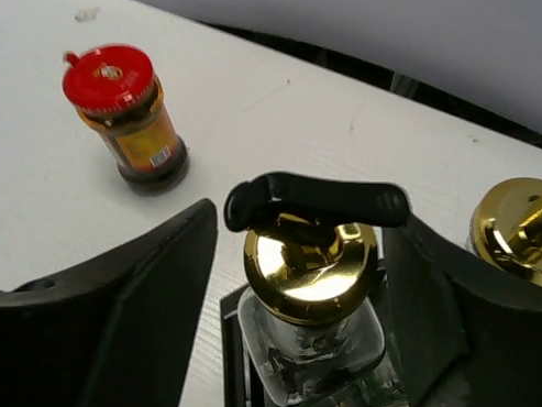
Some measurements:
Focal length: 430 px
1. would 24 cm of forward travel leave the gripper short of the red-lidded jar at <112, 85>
No
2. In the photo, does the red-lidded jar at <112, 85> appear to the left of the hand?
Yes
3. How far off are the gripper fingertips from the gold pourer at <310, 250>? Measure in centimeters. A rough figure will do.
5
